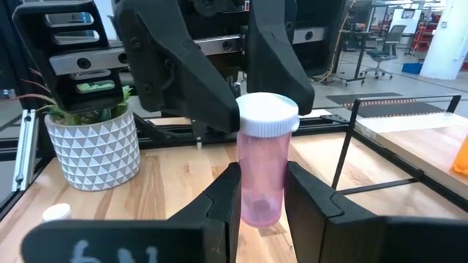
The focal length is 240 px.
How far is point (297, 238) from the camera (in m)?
0.09
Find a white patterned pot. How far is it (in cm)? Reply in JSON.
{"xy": [96, 148], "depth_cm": 37.6}
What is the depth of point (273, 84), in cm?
11.3
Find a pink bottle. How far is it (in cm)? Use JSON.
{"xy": [268, 109], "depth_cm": 8.9}
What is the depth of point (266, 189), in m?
0.10
